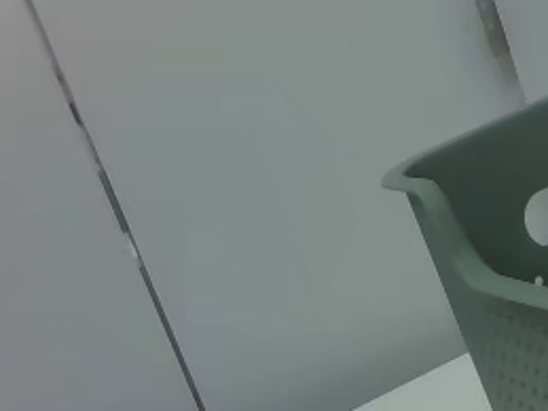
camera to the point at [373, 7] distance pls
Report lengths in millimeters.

Roughly 895 mm.

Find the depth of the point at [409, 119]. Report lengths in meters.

Roughly 0.912 m.

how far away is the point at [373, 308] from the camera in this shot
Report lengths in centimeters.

Roughly 92.7 cm.

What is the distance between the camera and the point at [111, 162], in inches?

Roughly 34.3 in.

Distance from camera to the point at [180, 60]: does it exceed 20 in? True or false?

True.

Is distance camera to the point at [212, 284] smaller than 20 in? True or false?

False.

